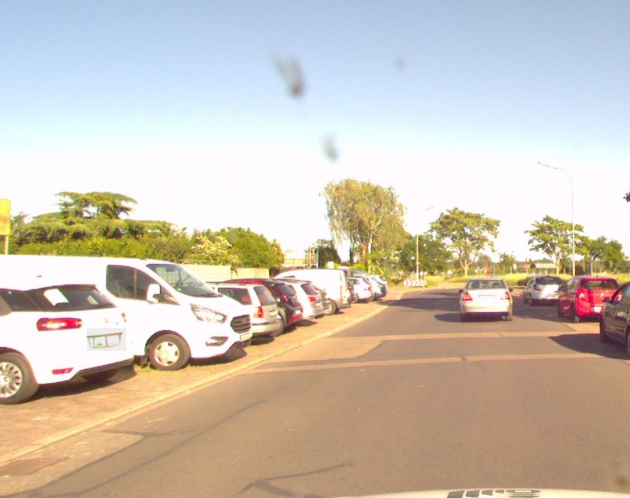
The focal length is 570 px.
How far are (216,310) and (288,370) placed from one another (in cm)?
178

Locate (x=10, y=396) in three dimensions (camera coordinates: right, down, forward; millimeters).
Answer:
(-3666, 1884, 8725)

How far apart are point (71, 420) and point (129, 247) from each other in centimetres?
2316

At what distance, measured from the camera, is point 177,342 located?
1116 cm

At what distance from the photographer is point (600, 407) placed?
599 centimetres

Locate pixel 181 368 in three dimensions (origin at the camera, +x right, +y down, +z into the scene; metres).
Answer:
(-2.15, 2.08, 11.07)

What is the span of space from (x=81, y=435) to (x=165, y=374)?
3789mm

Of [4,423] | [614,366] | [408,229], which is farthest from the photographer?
[408,229]

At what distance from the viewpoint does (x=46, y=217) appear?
1348 inches

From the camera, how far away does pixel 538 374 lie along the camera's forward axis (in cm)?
822

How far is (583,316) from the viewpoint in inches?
635

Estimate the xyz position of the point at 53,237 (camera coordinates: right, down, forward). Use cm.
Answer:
(-1249, -49, 3449)

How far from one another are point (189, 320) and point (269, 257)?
84.9 feet

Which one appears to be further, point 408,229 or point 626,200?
point 408,229

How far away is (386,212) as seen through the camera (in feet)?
207

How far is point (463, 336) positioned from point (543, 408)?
312 inches

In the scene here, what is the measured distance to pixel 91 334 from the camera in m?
9.04

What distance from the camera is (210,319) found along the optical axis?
11.3m

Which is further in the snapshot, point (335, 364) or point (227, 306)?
point (227, 306)

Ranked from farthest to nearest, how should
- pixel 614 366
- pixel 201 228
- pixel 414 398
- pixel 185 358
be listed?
pixel 201 228 > pixel 185 358 > pixel 614 366 > pixel 414 398

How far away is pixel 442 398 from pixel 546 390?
1.41m

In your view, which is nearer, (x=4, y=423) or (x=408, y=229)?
(x=4, y=423)

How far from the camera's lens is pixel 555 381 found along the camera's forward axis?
7575 millimetres
